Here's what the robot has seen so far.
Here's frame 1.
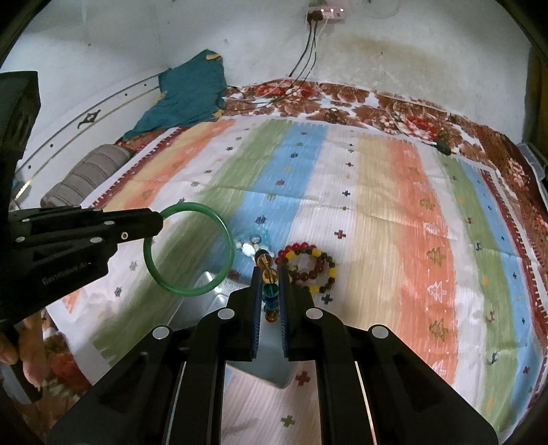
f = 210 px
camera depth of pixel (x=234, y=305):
8.6 centimeters
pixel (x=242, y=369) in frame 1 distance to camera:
21.1 centimeters
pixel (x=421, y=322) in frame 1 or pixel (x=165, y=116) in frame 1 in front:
pixel (x=421, y=322) in frame 1
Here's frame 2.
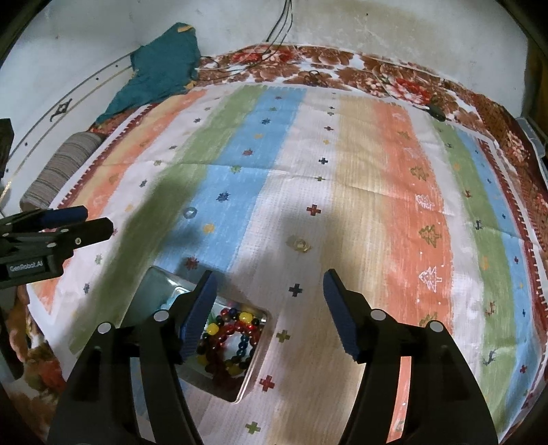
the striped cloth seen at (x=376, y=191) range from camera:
30.4 centimeters
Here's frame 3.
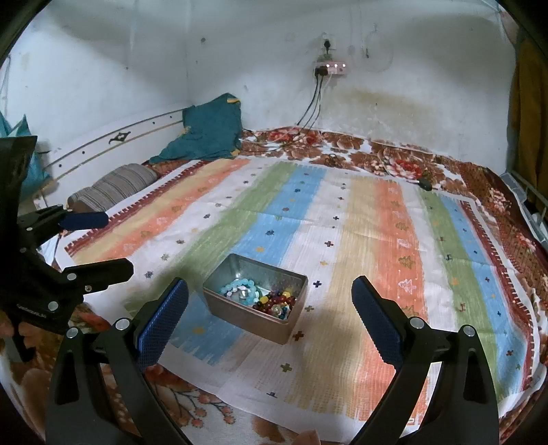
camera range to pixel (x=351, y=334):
28.2 centimeters
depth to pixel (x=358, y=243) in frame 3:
45.6 centimeters
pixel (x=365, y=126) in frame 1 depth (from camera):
63.2 centimeters
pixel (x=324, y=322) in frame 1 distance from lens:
7.0 centimeters
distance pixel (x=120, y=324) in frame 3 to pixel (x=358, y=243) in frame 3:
47.0 centimeters
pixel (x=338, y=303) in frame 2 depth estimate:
9.3 centimeters
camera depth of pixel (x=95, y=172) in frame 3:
73.6 centimeters
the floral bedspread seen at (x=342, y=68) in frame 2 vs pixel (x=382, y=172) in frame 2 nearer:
pixel (x=382, y=172) in frame 2
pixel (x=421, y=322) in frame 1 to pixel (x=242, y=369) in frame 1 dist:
25.5 centimeters
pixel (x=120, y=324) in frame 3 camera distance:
6.3 centimeters
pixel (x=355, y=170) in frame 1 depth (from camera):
45.9 centimeters
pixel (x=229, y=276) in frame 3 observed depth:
36.6 centimeters
